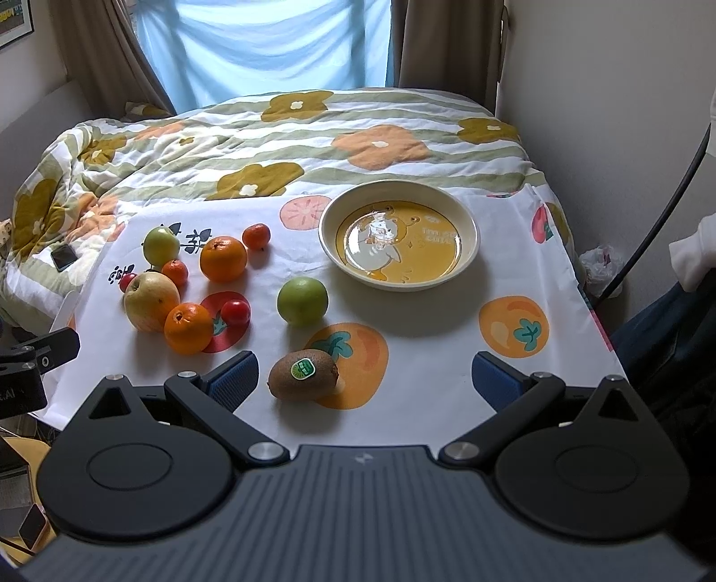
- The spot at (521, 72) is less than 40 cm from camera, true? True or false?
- False
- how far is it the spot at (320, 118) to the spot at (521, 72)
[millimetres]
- Around 854 mm
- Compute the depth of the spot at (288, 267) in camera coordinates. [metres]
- Around 0.410 m
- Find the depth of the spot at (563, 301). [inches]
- Around 12.7 in
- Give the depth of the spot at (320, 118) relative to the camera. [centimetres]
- Around 110.3 cm
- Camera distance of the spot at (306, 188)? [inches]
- Around 31.9 in
